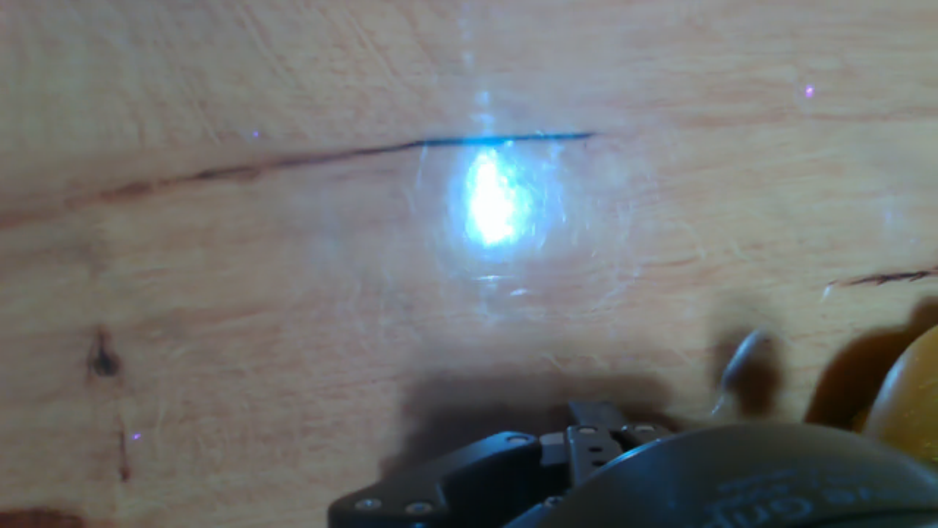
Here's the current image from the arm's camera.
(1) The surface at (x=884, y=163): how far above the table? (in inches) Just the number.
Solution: 0.0
